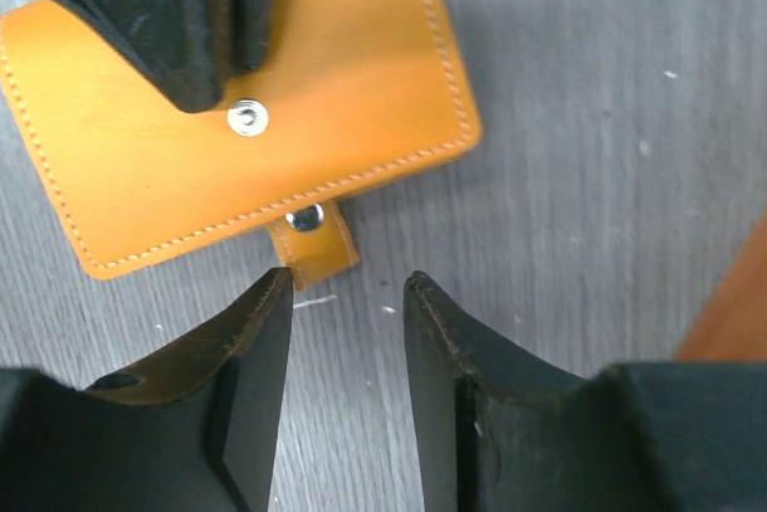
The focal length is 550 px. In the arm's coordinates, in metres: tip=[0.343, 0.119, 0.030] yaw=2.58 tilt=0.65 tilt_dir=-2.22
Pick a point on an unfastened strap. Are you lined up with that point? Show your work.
Unfastened strap: pixel (320, 253)
Going straight down, the gripper lands at: (343, 274)
Offset right in the picture ≈ -0.006 m
Offset up in the picture ≈ 0.007 m
Picture right, in the arm's axes = (cos(yaw), sin(yaw)) = (cos(2.58), sin(2.58)) = (-0.846, 0.533)
Picture up, in the arm's axes = (-sin(yaw), cos(yaw)) = (-0.533, -0.846)
Move = offset right * picture right + offset up * picture up = -0.006 * (-0.846, 0.533) + 0.007 * (-0.533, -0.846) = (0.001, -0.009) m
Target = tip + move = (0.343, 0.119) + (0.001, -0.009) = (0.344, 0.110) m
Distance to move = sqrt(0.001^2 + (-0.009)^2) = 0.009 m
Lined up (within 0.02 m)? 0.009 < 0.02, so yes
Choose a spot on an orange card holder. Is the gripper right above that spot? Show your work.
Orange card holder: pixel (352, 112)
Going straight down, the gripper lands at: (343, 274)
Offset right in the picture ≈ 0.002 m
Offset up in the picture ≈ 0.046 m
Picture right, in the arm's axes = (cos(yaw), sin(yaw)) = (cos(2.58), sin(2.58)) = (-0.846, 0.533)
Picture up, in the arm's axes = (-sin(yaw), cos(yaw)) = (-0.533, -0.846)
Move = offset right * picture right + offset up * picture up = 0.002 * (-0.846, 0.533) + 0.046 * (-0.533, -0.846) = (-0.026, -0.038) m
Target = tip + move = (0.343, 0.119) + (-0.026, -0.038) = (0.317, 0.081) m
Distance to move = sqrt((-0.026)^2 + (-0.038)^2) = 0.046 m
Lined up (within 0.02 m)? 0.046 >= 0.02, so no
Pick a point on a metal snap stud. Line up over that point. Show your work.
Metal snap stud: pixel (249, 116)
Going straight down, the gripper lands at: (343, 274)
Offset right in the picture ≈ -0.022 m
Offset up in the picture ≈ 0.046 m
Picture right, in the arm's axes = (cos(yaw), sin(yaw)) = (cos(2.58), sin(2.58)) = (-0.846, 0.533)
Picture up, in the arm's axes = (-sin(yaw), cos(yaw)) = (-0.533, -0.846)
Move = offset right * picture right + offset up * picture up = -0.022 * (-0.846, 0.533) + 0.046 * (-0.533, -0.846) = (-0.006, -0.051) m
Target = tip + move = (0.343, 0.119) + (-0.006, -0.051) = (0.337, 0.068) m
Distance to move = sqrt((-0.006)^2 + (-0.051)^2) = 0.051 m
Lined up before moving (within 0.02 m)? 0.051 >= 0.02, so no
